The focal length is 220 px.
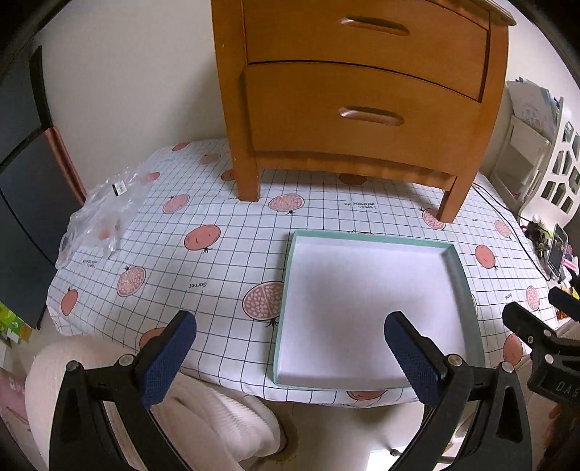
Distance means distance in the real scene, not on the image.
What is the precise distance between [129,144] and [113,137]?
0.125 meters

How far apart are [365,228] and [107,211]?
587 millimetres

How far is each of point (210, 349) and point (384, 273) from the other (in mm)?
262

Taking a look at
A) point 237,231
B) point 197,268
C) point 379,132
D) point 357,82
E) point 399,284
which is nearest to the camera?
point 357,82

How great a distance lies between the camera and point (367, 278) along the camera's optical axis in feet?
0.988

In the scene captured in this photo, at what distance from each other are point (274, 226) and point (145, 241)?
0.262 meters

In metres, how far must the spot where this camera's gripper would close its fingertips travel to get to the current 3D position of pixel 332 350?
0.149

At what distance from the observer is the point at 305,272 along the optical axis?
31.3cm

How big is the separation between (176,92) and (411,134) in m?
0.844

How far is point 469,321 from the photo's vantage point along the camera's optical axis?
238mm

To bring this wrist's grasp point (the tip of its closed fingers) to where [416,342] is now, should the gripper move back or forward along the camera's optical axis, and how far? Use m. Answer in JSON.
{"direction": "back", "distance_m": 0.053}

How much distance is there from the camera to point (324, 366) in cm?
22.9

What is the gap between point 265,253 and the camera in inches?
13.44

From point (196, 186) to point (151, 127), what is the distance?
60.8 cm

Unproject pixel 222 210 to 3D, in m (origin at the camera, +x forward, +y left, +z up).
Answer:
(0.415, 0.129, 0.075)

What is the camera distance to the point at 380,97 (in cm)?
22.0

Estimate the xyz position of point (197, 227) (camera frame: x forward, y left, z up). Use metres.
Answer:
(0.389, 0.171, 0.040)

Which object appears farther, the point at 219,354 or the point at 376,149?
the point at 376,149

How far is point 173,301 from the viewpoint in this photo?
29.0 centimetres

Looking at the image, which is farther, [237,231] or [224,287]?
[237,231]

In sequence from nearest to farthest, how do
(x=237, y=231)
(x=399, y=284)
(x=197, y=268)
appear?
1. (x=399, y=284)
2. (x=197, y=268)
3. (x=237, y=231)

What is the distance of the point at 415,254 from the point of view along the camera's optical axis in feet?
1.057

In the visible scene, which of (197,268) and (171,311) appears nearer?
(171,311)

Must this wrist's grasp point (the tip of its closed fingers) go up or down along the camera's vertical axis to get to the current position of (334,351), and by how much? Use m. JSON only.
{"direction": "down", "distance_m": 0.086}

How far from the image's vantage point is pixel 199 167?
1.769 ft

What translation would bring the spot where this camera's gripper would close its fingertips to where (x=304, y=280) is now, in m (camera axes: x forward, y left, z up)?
(0.174, -0.022, -0.009)

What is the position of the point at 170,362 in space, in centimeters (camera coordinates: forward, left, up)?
(7.6, 5.1, -4.8)
